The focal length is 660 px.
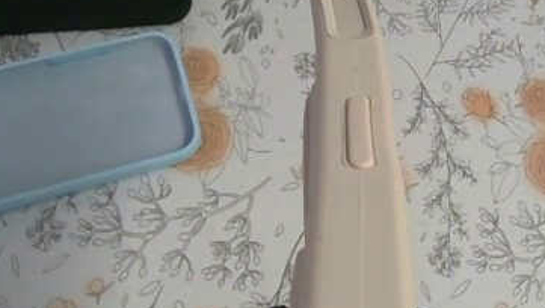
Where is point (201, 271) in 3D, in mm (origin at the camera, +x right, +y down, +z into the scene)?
(-34, 58, 336)

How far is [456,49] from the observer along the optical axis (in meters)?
0.383

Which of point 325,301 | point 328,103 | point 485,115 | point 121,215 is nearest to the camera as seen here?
point 325,301

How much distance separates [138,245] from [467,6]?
238mm

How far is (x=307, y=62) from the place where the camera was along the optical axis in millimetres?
376

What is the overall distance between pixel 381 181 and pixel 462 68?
1.033ft

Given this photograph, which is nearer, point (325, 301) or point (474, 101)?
point (325, 301)

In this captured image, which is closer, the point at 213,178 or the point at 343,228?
the point at 343,228

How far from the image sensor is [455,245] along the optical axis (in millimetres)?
343

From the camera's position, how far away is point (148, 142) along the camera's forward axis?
1.170 ft

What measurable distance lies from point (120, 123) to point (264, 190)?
0.086 m

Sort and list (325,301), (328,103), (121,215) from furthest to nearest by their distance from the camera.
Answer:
(121,215)
(328,103)
(325,301)

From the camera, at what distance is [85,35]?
0.380 m

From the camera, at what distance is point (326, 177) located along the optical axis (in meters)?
0.086

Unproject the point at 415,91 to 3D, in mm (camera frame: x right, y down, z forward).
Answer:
(84, -36, 373)

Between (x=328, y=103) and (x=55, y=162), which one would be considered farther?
(x=55, y=162)

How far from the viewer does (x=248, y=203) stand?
348 mm

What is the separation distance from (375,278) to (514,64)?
0.343 meters

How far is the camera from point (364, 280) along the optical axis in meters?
0.072

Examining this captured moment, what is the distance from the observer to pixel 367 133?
0.299ft

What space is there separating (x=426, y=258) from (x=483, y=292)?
0.111 feet

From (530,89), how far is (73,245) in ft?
0.877

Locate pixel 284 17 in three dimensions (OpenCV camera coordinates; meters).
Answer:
(0.008, -0.081, 0.386)
